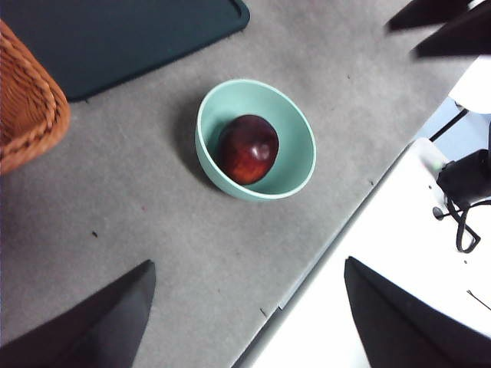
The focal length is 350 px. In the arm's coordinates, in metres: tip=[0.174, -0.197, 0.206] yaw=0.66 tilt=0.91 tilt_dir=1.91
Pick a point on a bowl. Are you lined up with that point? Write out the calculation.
Bowl: at (296, 165)
Spot straight below the gripper: (163, 326)
Gap right in the picture ≈ 0.108 m
Gap up in the picture ≈ 0.149 m
Picture right, in the arm's axes = (cos(yaw), sin(yaw)) = (cos(0.66), sin(0.66)) = (0.790, 0.613)
Picture up, in the arm's axes = (-sin(yaw), cos(yaw)) = (-0.613, 0.790)
Move = gap right * picture right + gap up * picture up = 0.108 * (0.790, 0.613) + 0.149 * (-0.613, 0.790) = (-0.006, 0.184) m
Target = tip + move = (0.174, -0.197) + (-0.006, 0.184) = (0.168, -0.013) m
Length of the move = sqrt((-0.006)^2 + 0.184^2) = 0.184 m
Lined up (within 0.02 m)? 0.184 >= 0.02, so no
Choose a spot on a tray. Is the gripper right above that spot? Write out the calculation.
Tray: at (116, 39)
Spot straight below the gripper: (163, 326)
Gap right in the picture ≈ -0.080 m
Gap up in the picture ≈ 0.262 m
Picture right, in the arm's axes = (cos(yaw), sin(yaw)) = (cos(0.66), sin(0.66)) = (0.790, 0.613)
Picture up, in the arm's axes = (-sin(yaw), cos(yaw)) = (-0.613, 0.790)
Move = gap right * picture right + gap up * picture up = -0.080 * (0.790, 0.613) + 0.262 * (-0.613, 0.790) = (-0.224, 0.158) m
Target = tip + move = (0.174, -0.197) + (-0.224, 0.158) = (-0.050, -0.039) m
Length of the move = sqrt((-0.224)^2 + 0.158^2) = 0.274 m
Lined up (within 0.02 m)? 0.274 >= 0.02, so no
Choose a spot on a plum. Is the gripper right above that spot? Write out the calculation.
Plum: at (248, 148)
Spot straight below the gripper: (163, 326)
Gap right in the picture ≈ 0.049 m
Gap up in the picture ≈ 0.143 m
Picture right, in the arm's axes = (cos(yaw), sin(yaw)) = (cos(0.66), sin(0.66)) = (0.790, 0.613)
Picture up, in the arm's axes = (-sin(yaw), cos(yaw)) = (-0.613, 0.790)
Move = gap right * picture right + gap up * picture up = 0.049 * (0.790, 0.613) + 0.143 * (-0.613, 0.790) = (-0.049, 0.143) m
Target = tip + move = (0.174, -0.197) + (-0.049, 0.143) = (0.125, -0.054) m
Length of the move = sqrt((-0.049)^2 + 0.143^2) = 0.151 m
Lined up (within 0.02 m)? 0.151 >= 0.02, so no
